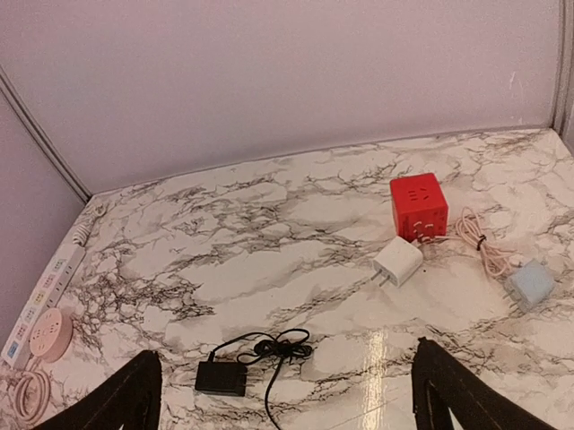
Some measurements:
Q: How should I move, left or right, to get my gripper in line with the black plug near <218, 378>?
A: left
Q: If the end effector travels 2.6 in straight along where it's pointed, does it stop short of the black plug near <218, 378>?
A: yes
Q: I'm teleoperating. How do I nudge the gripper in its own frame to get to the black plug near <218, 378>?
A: left 2.5 in, down 7.7 in, forward 4.8 in
